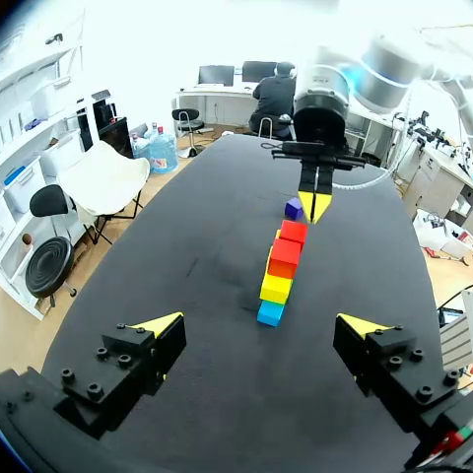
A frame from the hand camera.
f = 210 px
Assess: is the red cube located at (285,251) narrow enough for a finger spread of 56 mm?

yes

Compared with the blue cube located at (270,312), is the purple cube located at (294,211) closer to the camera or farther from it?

farther

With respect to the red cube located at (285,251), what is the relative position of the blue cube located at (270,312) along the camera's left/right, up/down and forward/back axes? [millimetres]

13 mm left / 84 mm down / 41 mm forward

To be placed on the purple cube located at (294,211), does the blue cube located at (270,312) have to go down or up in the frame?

up

